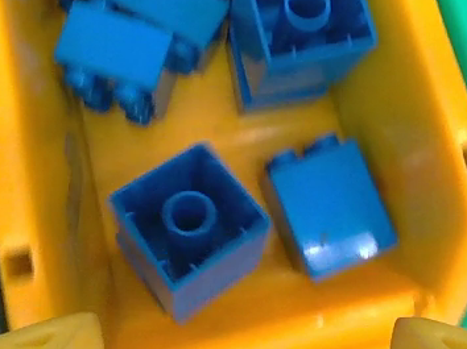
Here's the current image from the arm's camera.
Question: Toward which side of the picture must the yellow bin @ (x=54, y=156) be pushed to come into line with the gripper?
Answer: right

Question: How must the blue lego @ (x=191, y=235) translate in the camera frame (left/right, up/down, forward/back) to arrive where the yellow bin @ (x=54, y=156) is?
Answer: left 37 mm, up 23 mm and back 8 mm

